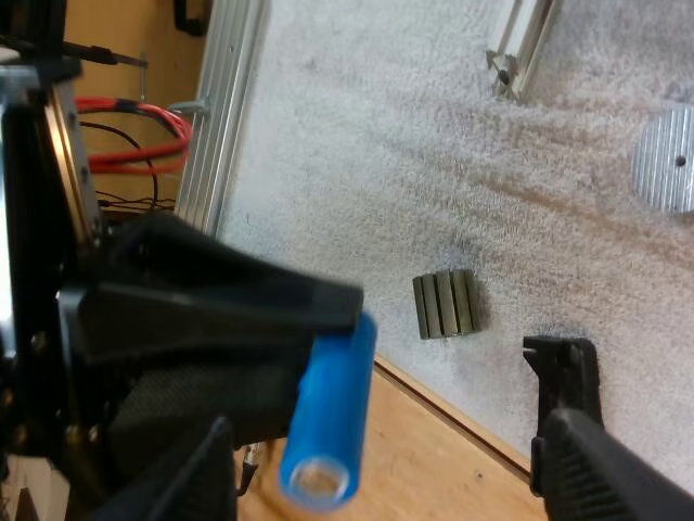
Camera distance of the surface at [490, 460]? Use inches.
16.6 inches
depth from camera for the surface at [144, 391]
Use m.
0.188 metres
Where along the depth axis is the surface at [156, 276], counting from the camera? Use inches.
7.7 inches
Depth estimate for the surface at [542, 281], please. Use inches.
15.5 inches
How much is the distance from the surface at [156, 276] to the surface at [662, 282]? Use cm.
25.9 centimetres
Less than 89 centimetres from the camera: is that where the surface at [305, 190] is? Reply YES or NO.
YES
